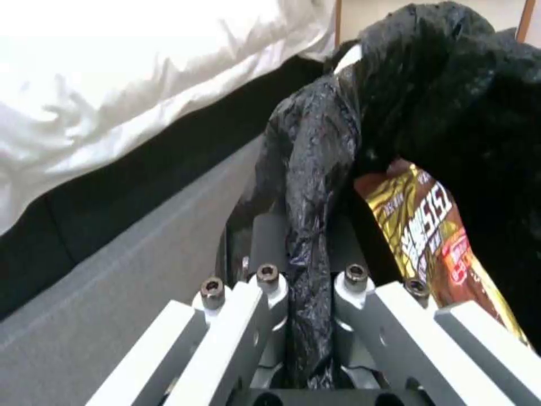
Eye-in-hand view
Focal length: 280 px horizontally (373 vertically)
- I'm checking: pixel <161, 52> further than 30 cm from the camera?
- Yep
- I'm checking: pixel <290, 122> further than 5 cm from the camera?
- Yep
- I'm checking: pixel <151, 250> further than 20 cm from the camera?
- Yep
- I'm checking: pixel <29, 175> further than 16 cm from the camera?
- Yep
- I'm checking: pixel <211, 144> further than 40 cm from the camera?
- Yep
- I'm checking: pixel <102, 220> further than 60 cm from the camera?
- Nope
